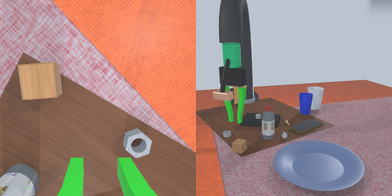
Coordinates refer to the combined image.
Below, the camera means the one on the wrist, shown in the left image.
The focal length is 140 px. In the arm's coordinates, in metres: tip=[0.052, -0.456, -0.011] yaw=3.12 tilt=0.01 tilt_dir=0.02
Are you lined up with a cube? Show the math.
Cube: pixel (40, 81)
Going straight down, the gripper lands at: (95, 132)
Error right in the picture ≈ -0.051 m
Error up in the picture ≈ 0.061 m
Picture right, in the arm's axes = (cos(yaw), sin(yaw)) = (cos(3.12), sin(3.12)) = (-1.000, 0.022)
Picture up, in the arm's axes = (-sin(yaw), cos(yaw)) = (-0.022, -1.000)
Move = error right × picture right + error up × picture up = -0.051 × (-1.000, 0.022) + 0.061 × (-0.022, -1.000) = (0.050, -0.062) m
Goal = tip + move = (0.052, -0.456) + (0.050, -0.062) = (0.102, -0.518) m
Length of the move = √(0.050² + (-0.062)²) = 0.080 m
Lined up (within 0.02 m)? 0.080 ≥ 0.02, so no
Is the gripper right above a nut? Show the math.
Nut: pixel (139, 148)
Going straight down, the gripper lands at: (95, 132)
Error right in the picture ≈ 0.049 m
Error up in the picture ≈ -0.017 m
Picture right, in the arm's axes = (cos(yaw), sin(yaw)) = (cos(3.12), sin(3.12)) = (-1.000, 0.022)
Picture up, in the arm's axes = (-sin(yaw), cos(yaw)) = (-0.022, -1.000)
Move = error right × picture right + error up × picture up = 0.049 × (-1.000, 0.022) + (-0.017) × (-0.022, -1.000) = (-0.049, 0.018) m
Goal = tip + move = (0.052, -0.456) + (-0.049, 0.018) = (0.003, -0.438) m
Length of the move = √((-0.049)² + 0.018²) = 0.052 m
Lined up (within 0.02 m)? 0.052 ≥ 0.02, so no
